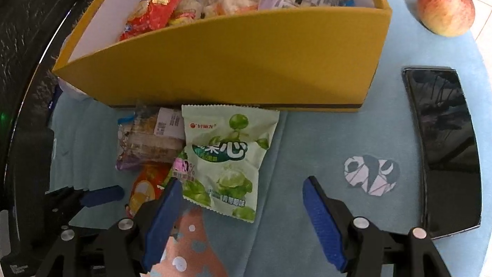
* **breadth of the green candy bag:** 67 mm.
* **closest to lens, the green candy bag or the yellow box:** The yellow box.
